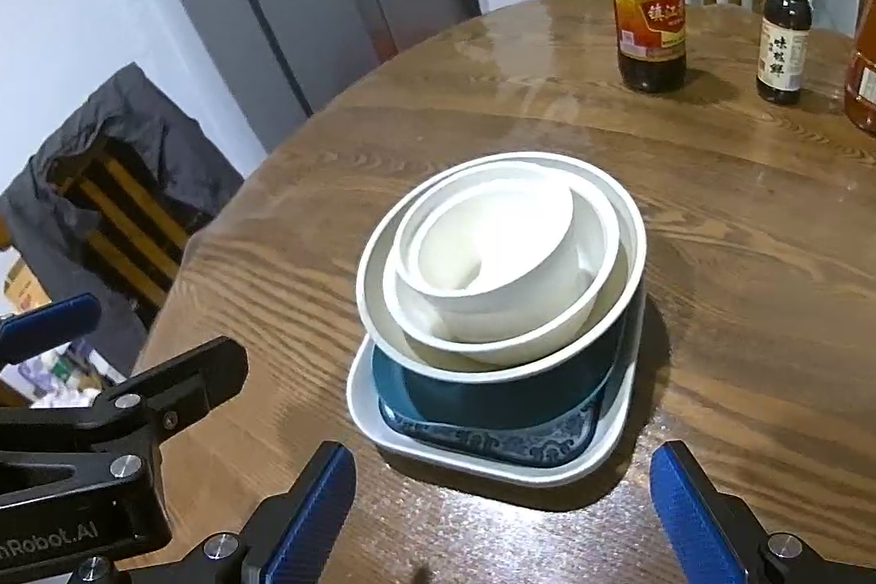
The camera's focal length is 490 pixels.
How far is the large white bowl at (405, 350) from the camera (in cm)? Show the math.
Physical size ~ 13.7 cm
Edges: (364, 325), (638, 211)
Size in the image = sqrt((638 - 364)**2 + (325 - 211)**2) = 297 px
Depth = focal length * physical size / size in the image = 490 * 13.7 / 297 = 22.6 cm
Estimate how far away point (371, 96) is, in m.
0.497
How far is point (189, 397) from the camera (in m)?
0.108
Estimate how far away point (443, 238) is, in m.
0.231
